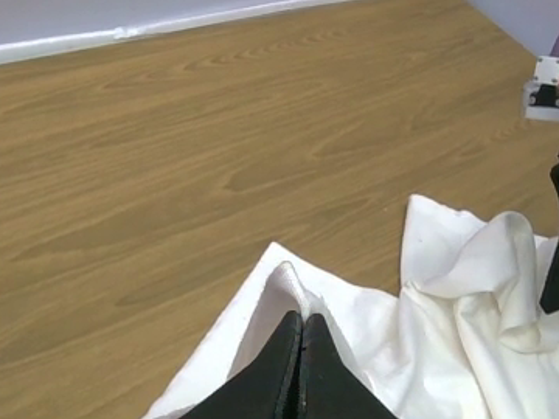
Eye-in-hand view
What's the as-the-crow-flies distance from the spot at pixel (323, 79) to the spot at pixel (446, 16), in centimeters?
28.9 cm.

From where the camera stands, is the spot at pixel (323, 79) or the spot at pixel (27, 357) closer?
The spot at pixel (27, 357).

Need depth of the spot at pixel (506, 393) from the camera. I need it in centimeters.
43.6 cm.

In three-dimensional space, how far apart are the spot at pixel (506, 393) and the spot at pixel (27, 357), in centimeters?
34.6 cm.

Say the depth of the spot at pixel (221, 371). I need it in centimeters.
44.0 cm.

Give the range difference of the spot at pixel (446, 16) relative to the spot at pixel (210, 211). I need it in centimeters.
34.3 cm.

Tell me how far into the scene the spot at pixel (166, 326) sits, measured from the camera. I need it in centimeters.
46.2 cm.

